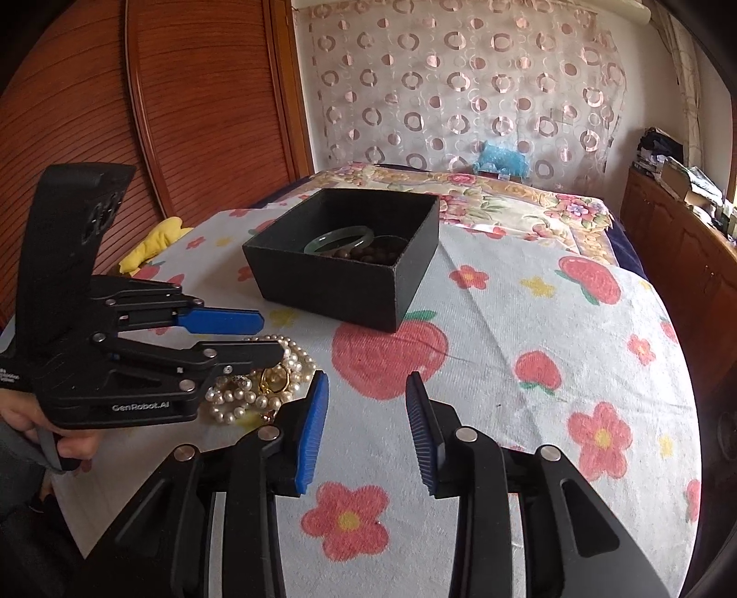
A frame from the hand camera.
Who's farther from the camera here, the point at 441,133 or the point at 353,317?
point at 441,133
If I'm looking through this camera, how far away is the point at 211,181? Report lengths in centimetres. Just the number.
87.4
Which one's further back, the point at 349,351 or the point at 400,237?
point at 400,237
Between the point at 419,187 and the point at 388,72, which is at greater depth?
point at 388,72
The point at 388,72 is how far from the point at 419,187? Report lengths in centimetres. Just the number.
115.9
